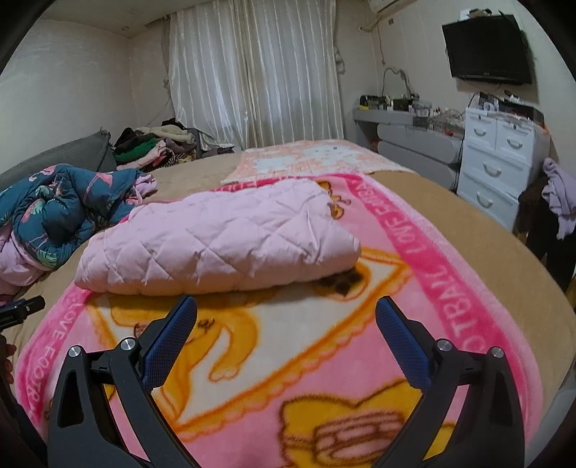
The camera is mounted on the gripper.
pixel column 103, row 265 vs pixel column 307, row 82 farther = pixel column 307, row 82
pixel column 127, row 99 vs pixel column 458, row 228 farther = pixel column 127, row 99
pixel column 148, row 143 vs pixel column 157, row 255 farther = pixel column 148, row 143
